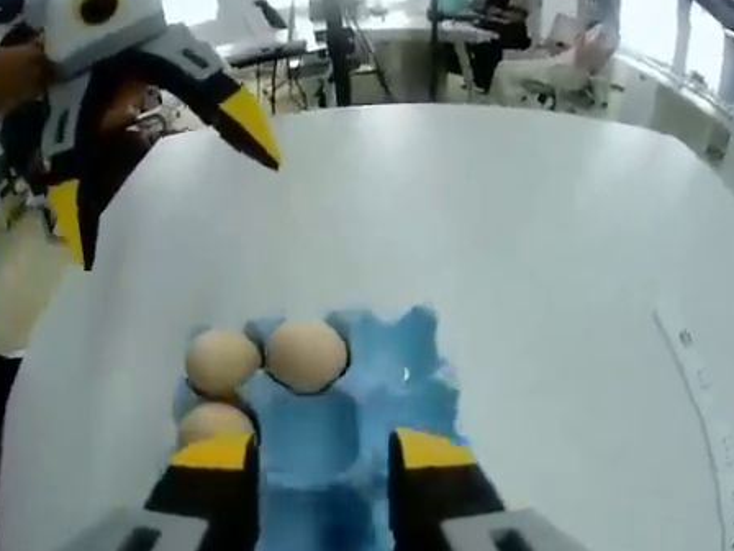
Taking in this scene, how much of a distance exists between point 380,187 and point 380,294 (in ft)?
0.385

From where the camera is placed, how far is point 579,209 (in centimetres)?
33.6

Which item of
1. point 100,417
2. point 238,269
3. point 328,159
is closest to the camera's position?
point 100,417

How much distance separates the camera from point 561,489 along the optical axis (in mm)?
171

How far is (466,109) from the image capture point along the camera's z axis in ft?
1.439

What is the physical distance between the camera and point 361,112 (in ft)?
1.309

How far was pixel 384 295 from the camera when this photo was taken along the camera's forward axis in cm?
24.4

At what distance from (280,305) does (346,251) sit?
67mm

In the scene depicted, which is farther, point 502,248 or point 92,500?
point 502,248

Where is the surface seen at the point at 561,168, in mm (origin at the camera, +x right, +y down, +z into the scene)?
(255, -135, 381)

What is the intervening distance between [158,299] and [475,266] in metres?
0.248

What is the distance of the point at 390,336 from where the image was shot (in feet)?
0.667

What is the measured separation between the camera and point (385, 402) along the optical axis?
173 mm

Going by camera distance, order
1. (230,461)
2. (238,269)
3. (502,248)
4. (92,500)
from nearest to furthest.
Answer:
(230,461) → (92,500) → (238,269) → (502,248)

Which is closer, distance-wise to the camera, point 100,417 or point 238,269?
point 100,417

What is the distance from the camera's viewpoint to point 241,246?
0.258 metres

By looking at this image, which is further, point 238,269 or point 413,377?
point 238,269

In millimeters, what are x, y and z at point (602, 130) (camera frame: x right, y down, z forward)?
(450, -263, 493)

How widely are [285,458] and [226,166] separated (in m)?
0.284

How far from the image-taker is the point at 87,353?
187 millimetres

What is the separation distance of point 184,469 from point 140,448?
0.131 meters

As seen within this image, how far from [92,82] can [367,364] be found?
21.7cm

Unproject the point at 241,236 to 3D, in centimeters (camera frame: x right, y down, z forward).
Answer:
(-10.1, -3.1, 26.4)
